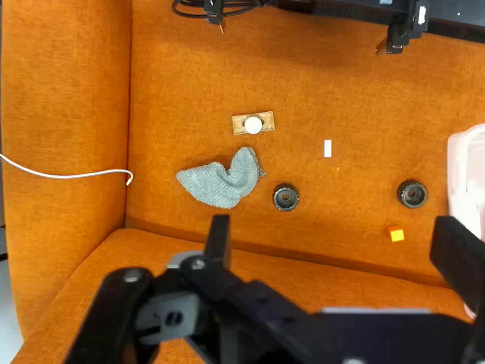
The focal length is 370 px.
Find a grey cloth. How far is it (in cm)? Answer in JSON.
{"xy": [224, 182], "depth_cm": 79.6}
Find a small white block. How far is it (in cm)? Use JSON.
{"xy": [328, 148], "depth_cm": 82.8}
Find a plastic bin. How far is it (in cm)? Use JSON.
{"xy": [458, 187], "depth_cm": 72.6}
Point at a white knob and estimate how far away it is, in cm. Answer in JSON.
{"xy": [253, 124], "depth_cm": 81.6}
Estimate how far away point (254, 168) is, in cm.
79.5
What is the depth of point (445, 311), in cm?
79.0
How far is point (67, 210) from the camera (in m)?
0.77
